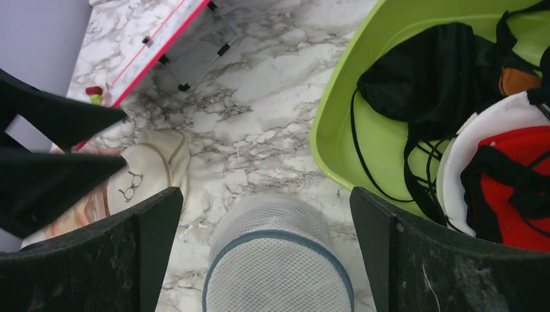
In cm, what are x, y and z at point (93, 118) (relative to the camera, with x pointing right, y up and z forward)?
(-19.1, 4.1, 29.0)

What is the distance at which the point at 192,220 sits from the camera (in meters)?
0.472

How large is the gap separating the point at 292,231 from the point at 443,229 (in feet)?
0.659

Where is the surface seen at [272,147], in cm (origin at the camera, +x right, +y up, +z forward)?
(-0.7, 1.6, 44.7)

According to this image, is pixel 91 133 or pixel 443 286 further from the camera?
pixel 91 133

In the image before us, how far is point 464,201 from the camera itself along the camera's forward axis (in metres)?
0.282

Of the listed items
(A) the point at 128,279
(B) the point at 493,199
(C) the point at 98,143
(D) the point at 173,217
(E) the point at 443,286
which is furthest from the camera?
(C) the point at 98,143

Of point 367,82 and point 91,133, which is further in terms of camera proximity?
point 367,82

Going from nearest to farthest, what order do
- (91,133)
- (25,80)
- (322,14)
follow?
(91,133) < (322,14) < (25,80)

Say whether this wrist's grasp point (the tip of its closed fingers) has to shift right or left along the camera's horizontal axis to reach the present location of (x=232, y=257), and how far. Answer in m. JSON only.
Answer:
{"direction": "left", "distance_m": 0.039}

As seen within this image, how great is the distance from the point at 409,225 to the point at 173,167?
447mm

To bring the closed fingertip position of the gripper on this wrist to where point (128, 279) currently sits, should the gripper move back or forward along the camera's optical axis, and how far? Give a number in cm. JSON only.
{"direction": "back", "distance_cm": 5.3}

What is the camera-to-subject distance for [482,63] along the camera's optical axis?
314 mm

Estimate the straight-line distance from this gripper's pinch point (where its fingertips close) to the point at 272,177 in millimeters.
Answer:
286

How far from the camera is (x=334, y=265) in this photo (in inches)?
10.84

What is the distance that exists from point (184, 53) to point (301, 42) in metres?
0.255

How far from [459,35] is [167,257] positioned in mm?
376

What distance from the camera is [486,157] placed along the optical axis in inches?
10.03

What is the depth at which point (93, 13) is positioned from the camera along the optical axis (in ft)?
2.469

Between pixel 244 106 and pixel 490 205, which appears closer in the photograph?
pixel 490 205

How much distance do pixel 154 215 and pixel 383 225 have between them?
0.092 meters

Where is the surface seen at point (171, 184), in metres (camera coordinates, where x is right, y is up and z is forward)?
(-0.180, -0.046, 0.478)

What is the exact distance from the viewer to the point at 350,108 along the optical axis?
397mm

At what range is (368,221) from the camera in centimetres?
12.3

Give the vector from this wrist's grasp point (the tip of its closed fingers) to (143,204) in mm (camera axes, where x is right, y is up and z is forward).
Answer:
(-49, -1, -32)

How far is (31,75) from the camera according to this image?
0.676m

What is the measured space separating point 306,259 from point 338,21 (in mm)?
375
